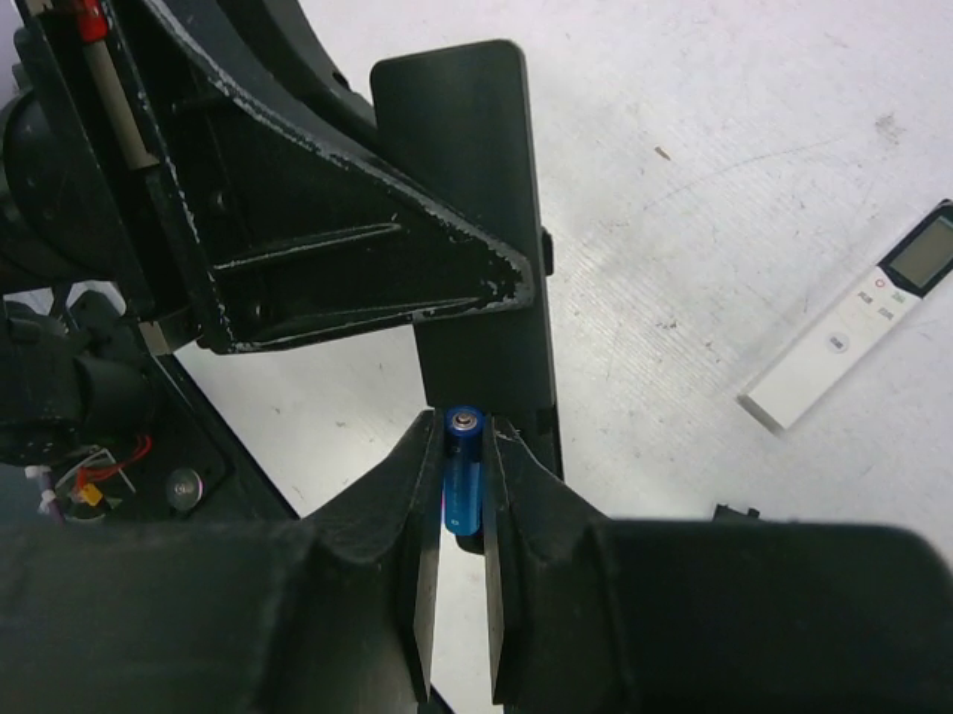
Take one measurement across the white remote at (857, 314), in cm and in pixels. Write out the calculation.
Real span ≈ 2.8 cm
Opposite edges: (843, 299), (880, 338)
Span in the image = √((880 - 843)² + (338 - 299)²) = 54 px
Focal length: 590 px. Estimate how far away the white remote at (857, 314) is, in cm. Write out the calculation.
Depth = focal length × real span / span in the image = 590 × 2.8 / 54 = 30.6 cm
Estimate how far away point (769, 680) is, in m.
0.03
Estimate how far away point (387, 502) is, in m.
0.09
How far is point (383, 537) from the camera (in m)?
0.07
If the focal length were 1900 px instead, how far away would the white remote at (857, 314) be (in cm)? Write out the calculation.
Depth = focal length × real span / span in the image = 1900 × 2.8 / 54 = 98.5 cm
